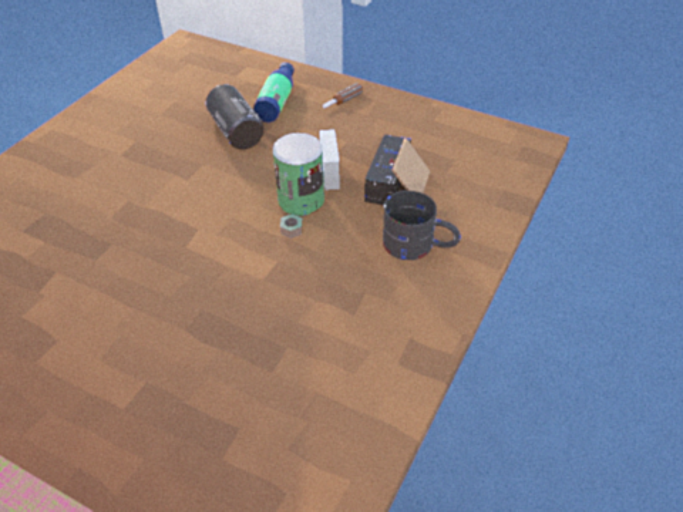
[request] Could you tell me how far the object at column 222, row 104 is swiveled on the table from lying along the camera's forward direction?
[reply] 27°.
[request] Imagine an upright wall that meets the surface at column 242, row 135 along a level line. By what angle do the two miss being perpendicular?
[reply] 90°.
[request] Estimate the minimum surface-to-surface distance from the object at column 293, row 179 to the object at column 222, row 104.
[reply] 12.9 centimetres.
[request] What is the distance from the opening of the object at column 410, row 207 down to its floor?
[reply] 6.4 centimetres.
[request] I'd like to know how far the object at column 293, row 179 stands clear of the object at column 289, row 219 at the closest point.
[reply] 1.1 centimetres.
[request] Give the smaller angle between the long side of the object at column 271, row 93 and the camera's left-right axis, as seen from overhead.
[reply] 78°.
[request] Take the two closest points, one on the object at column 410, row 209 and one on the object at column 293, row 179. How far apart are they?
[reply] 11.4 centimetres.
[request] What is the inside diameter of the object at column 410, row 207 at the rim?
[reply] 7.3 centimetres.
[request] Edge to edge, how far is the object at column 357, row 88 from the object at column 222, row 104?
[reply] 13.4 centimetres.
